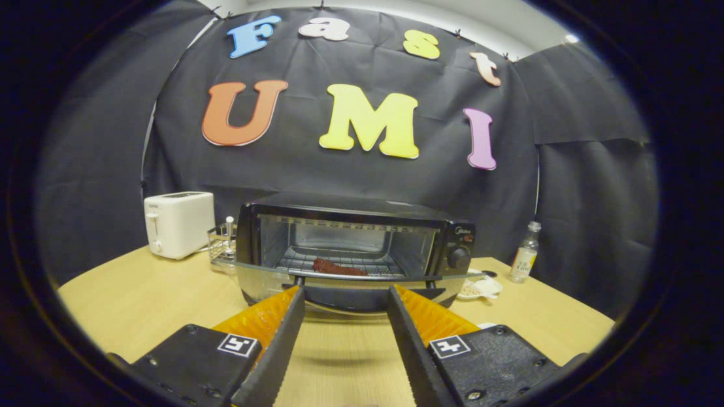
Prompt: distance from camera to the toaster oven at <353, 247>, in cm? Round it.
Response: The estimated depth of the toaster oven at <353, 247> from the camera is 49 centimetres.

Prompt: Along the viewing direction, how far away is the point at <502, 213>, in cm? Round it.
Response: The point at <502, 213> sits 79 centimetres from the camera.

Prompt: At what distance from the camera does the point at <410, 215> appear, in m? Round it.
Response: Along the camera's viewing axis, the point at <410, 215> is 0.28 metres out.

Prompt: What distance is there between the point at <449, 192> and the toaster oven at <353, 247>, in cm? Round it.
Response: The actual distance between the point at <449, 192> and the toaster oven at <353, 247> is close to 46 centimetres.

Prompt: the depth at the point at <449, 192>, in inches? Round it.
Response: From where the picture was taken, the point at <449, 192> is about 29 inches away.

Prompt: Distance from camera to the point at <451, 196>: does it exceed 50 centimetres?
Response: Yes

